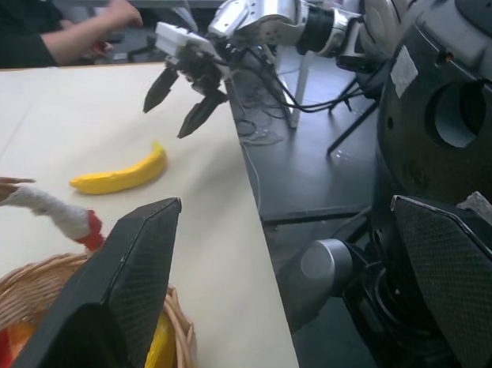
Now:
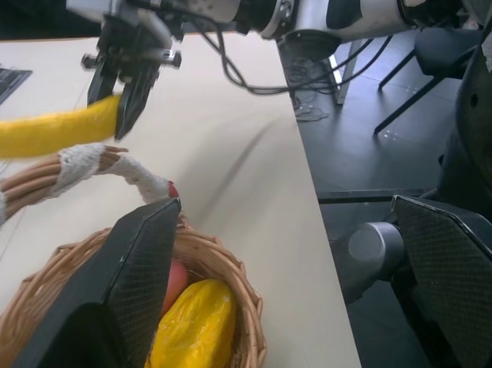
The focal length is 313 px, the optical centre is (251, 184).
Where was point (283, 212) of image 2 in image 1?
[228, 235]
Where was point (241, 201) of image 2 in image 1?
[186, 228]
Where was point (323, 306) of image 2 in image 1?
[269, 327]
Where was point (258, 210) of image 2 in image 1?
[203, 235]
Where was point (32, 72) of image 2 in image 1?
out of view
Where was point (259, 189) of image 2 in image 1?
[204, 215]
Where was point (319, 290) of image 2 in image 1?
[264, 311]
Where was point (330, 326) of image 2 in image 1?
[276, 347]
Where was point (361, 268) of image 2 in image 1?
[312, 286]
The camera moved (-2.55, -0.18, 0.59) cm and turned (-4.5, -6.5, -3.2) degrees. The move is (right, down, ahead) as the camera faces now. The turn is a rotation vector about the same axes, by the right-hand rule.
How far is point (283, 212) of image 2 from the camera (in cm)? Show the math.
Match in image 1: (228, 235)
Lens distortion: small
Corrected for the turn = (228, 235) rotated by (4.5, 6.5, 3.2) degrees = (262, 210)
Disparity in x = 262 - 283 = -21 px
Pixels from centre = 262 - 251 = 11 px
Depth = (focal length × move right - pixels from centre × move ahead) / disparity = (313 × (-2.55) - 11 × 0.59) / (-21) = (-798.15 - 6.49) / (-21) = -804.64 / (-21) = 38.3 cm
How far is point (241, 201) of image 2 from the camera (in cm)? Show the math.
Match in image 1: (186, 228)
Lens distortion: small
Corrected for the turn = (186, 228) rotated by (4.5, 6.5, 3.2) degrees = (221, 200)
Disparity in x = 221 - 241 = -20 px
Pixels from centre = 221 - 251 = -30 px
Depth = (focal length × move right - pixels from centre × move ahead) / disparity = (313 × (-2.55) - (-30) × 0.59) / (-20) = (-798.15 - (-17.7)) / (-20) = -780.45 / (-20) = 39.0 cm
